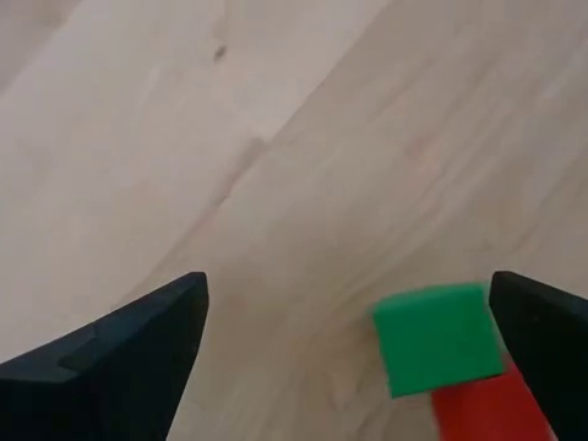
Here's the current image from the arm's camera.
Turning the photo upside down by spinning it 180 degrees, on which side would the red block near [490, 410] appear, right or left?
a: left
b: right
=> a: left
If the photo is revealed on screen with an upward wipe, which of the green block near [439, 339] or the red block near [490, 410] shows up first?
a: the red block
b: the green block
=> a: the red block
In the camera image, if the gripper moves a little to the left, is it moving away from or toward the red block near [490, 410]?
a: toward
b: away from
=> b: away from
